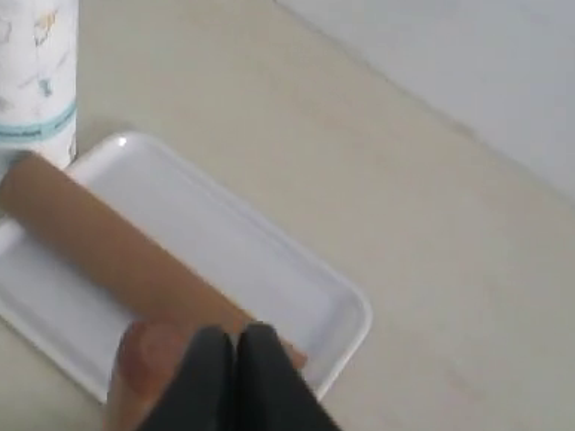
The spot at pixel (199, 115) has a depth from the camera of 66.4 centimetres.
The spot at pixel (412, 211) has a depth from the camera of 65.6 centimetres.
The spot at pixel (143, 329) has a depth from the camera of 19.2 centimetres.
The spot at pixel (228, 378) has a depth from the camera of 9.9 centimetres.
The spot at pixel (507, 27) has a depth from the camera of 63.1 centimetres.
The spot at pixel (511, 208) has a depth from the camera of 68.6 centimetres.
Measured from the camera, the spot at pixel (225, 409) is 9.3 centimetres away.
